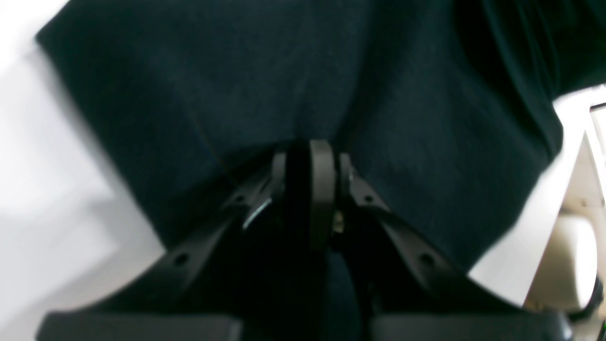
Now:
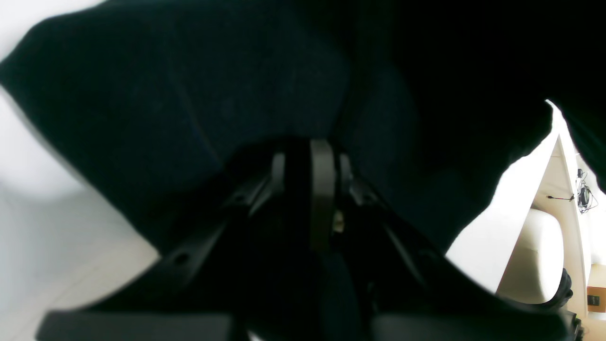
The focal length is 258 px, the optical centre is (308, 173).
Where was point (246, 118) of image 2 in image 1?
[363, 35]
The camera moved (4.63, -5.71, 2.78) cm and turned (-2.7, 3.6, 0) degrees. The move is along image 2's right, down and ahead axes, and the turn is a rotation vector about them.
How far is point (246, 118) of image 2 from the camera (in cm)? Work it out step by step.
Match in image 1: (363, 35)
Lens distortion: small
Corrected for the turn = (363, 35) rotated by (2.7, -3.6, 0) degrees = (347, 21)
Parallax in x = 347 - 246 = 101 px
Pixels from centre = 347 - 308 = 39 px
Depth = (focal length * move right - pixels from centre * move ahead) / parallax = (258 * 4.63 - 39 * 2.78) / 101 = (1194.54 - 108.42) / 101 = 1086.12 / 101 = 10.8 cm
